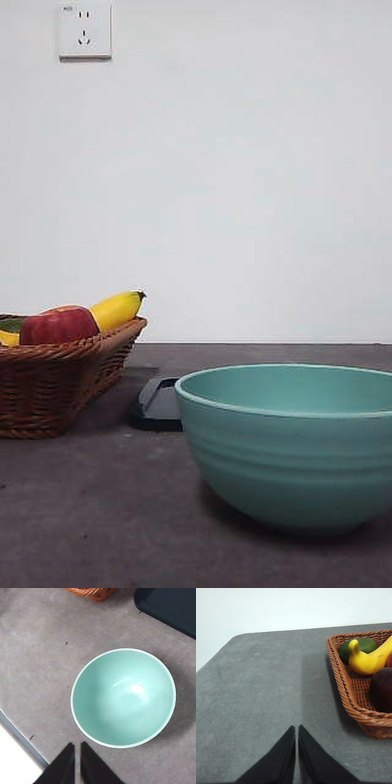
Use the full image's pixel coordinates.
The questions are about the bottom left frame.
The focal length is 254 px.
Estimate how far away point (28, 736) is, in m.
0.38
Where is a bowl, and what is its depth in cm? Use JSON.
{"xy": [122, 697], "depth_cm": 34.1}
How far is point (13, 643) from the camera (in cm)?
45.5
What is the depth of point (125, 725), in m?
0.32
